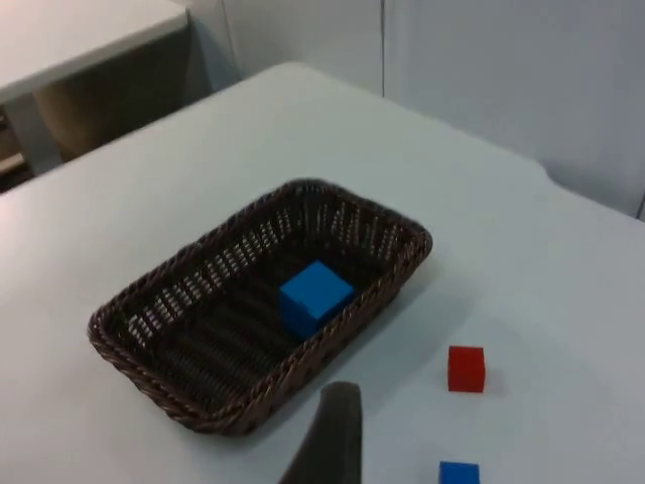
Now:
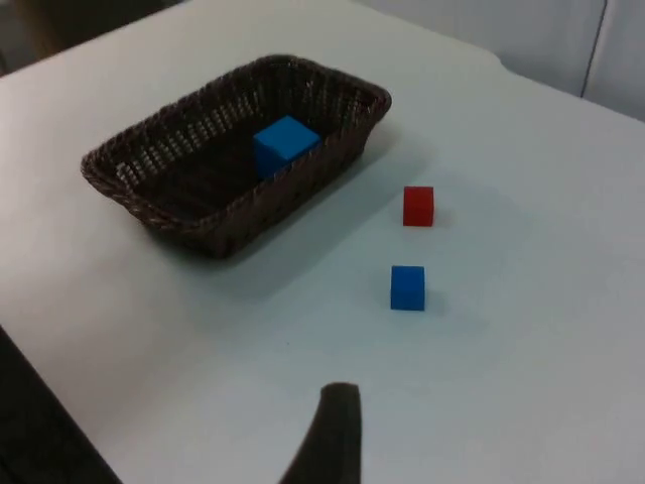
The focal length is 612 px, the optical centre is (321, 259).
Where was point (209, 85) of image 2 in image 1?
[231, 220]
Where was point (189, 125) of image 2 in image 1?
[209, 264]
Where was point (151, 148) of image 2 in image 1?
[167, 295]
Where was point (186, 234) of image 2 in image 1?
[203, 428]
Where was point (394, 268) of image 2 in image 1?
[443, 465]
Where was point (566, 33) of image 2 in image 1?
[622, 150]
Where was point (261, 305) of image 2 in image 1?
out of view
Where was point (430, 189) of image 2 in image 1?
[480, 349]
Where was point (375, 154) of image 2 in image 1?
[414, 291]
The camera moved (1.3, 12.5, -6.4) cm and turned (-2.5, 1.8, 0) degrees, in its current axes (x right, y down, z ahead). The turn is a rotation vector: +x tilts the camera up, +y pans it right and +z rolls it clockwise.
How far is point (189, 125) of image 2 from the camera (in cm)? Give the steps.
In image 1: (209, 264)
Lens distortion: small
Corrected for the turn = (209, 264) rotated by (2.5, -1.8, 0) degrees = (189, 237)
Parallax in y = 237 - 125 = 112 px
Pixels from centre = 237 - 259 = -22 px
Depth = (focal length * move down - pixels from centre * move ahead) / parallax = (612 * 12.5 - (-22) * (-6.4)) / 112 = (7650 - 140.8) / 112 = 7509.2 / 112 = 67.0 cm
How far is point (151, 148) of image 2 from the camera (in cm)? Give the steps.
In image 1: (167, 295)
Lens distortion: small
Corrected for the turn = (167, 295) rotated by (2.5, -1.8, 0) degrees = (147, 268)
Parallax in y = 268 - 148 = 120 px
Pixels from centre = 268 - 259 = 9 px
Depth = (focal length * move down - pixels from centre * move ahead) / parallax = (612 * 12.5 - 9 * (-6.4)) / 120 = (7650 - (-57.6)) / 120 = 7707.6 / 120 = 64.2 cm
